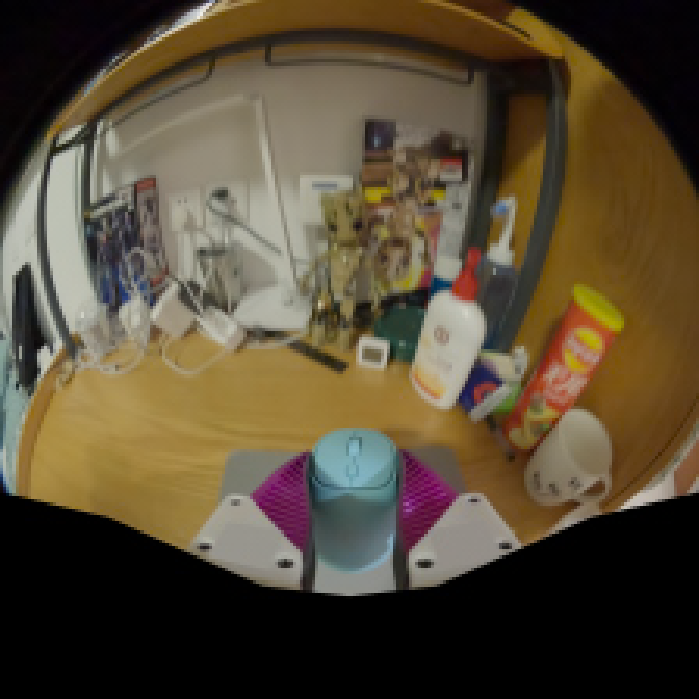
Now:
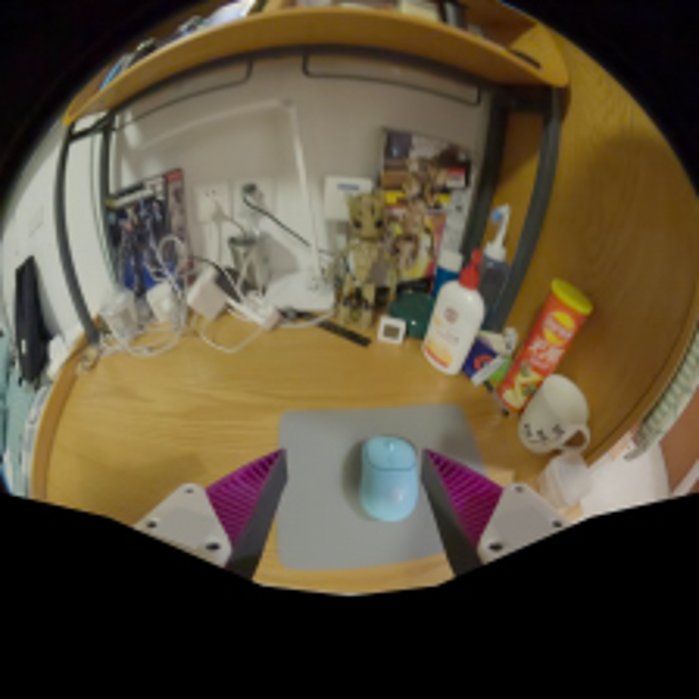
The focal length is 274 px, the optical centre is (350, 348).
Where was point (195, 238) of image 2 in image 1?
[169, 249]
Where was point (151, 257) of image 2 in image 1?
[123, 270]
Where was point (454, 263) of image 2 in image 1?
[451, 271]
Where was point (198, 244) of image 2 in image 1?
[172, 256]
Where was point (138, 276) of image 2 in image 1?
[115, 289]
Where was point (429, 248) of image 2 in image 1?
[422, 253]
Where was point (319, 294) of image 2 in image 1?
[294, 310]
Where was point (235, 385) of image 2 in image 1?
[188, 414]
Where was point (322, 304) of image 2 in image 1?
[296, 321]
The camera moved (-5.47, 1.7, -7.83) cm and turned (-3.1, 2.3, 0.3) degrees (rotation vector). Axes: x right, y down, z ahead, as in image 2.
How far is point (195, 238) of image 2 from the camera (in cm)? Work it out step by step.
In image 1: (169, 249)
Lens distortion: too large to triangulate
Depth by eye ~ 51.5 cm
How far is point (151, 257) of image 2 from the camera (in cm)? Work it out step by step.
In image 1: (123, 270)
Lens distortion: too large to triangulate
Depth by eye ~ 44.6 cm
